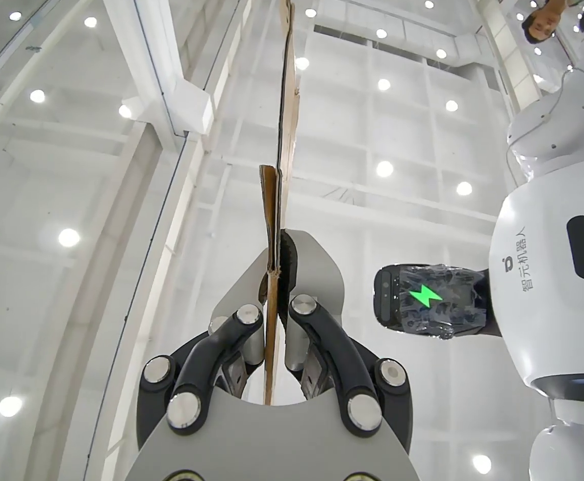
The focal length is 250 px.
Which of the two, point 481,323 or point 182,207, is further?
point 182,207

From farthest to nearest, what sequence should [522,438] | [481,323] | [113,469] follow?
[522,438], [113,469], [481,323]

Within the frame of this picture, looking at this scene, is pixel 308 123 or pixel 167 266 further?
pixel 308 123

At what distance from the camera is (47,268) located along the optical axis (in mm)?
2623

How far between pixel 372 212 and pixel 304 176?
1114 millimetres

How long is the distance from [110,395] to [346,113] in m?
4.753

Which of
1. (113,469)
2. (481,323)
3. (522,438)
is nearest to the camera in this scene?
(481,323)

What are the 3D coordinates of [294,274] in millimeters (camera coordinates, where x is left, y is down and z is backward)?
(1, 16, -105)

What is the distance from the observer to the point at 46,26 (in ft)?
10.336

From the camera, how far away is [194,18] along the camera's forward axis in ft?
11.640

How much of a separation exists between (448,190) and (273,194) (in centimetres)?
441.7

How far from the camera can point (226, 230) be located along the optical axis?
10.662ft

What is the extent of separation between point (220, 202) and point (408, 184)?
2782 mm

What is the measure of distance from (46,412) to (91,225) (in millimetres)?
2007

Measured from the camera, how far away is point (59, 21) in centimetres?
320.3

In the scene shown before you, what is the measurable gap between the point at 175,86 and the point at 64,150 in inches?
67.91

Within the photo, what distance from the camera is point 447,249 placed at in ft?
11.540

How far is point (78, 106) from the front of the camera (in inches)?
124.93

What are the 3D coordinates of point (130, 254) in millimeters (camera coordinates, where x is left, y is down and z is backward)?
(2082, 191, -2998)

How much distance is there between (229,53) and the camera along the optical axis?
3679 mm

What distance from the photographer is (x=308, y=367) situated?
0.088 m

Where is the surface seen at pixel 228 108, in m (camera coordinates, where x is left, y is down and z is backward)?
(1.016, -1.968, -3.677)

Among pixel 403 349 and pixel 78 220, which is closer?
pixel 78 220
